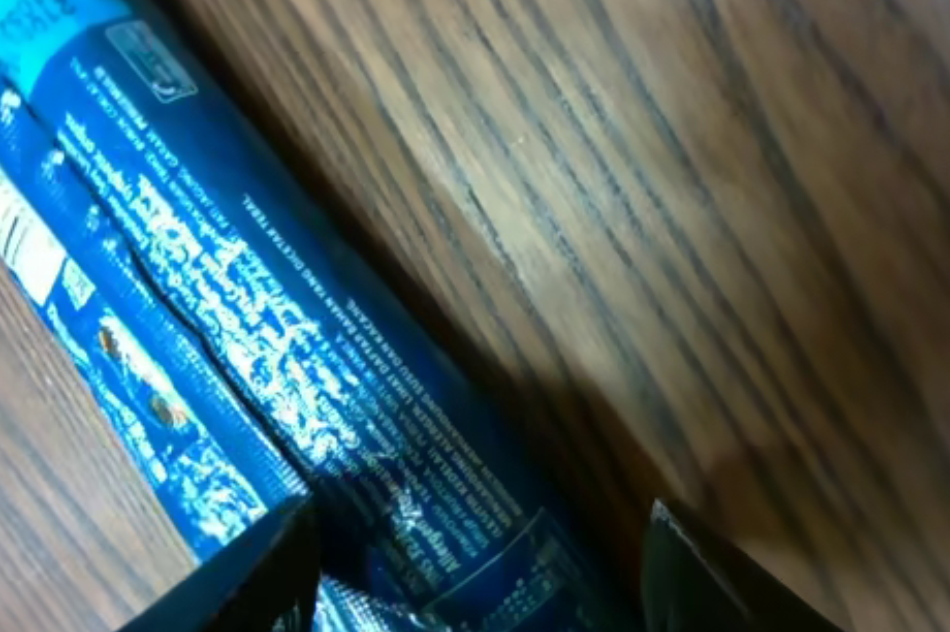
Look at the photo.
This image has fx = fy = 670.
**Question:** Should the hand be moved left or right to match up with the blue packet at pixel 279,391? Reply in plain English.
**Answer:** That's left.

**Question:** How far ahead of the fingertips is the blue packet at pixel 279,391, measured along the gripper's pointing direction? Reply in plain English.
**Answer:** Approximately 0.3 inches.

